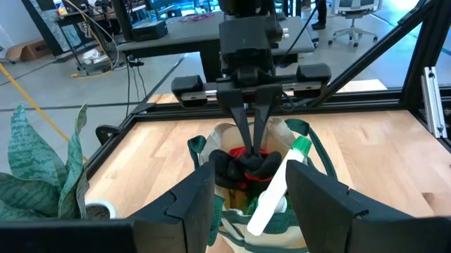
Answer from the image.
Input: How far away along the pointing direction is the gloves seen at x=250, y=158 from the gripper fingertips? Tell me briefly.
Output: That'd be 12.9 cm.
Input: L/R offset to the gloves seen at x=250, y=158 from the tips? Tell me briefly.
Output: From here, 1.5 cm to the right.
